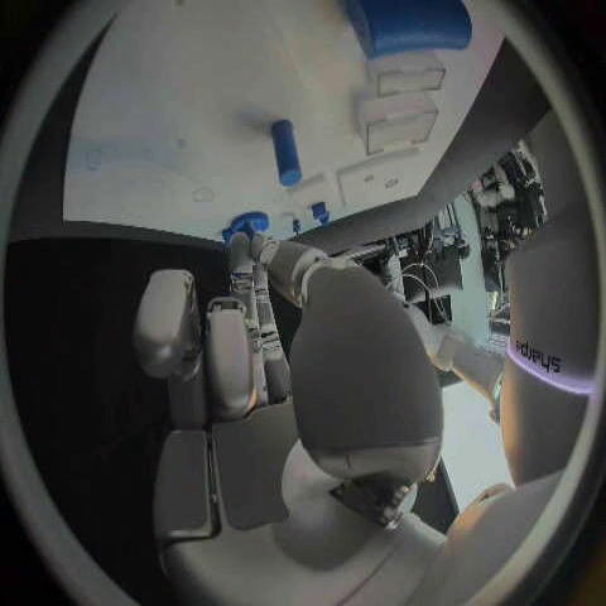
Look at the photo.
If I'm looking through this camera, how far away is the surface at (x=169, y=145)?
A. 0.081 meters
B. 0.044 meters
C. 0.024 meters
A

If I'm looking through this camera, how far away is the surface at (x=412, y=196)?
A. 0.411 meters
B. 0.290 meters
B

If I'm looking through this camera, how far away is the surface at (x=274, y=129)?
A. 0.100 meters
B. 0.069 meters
A

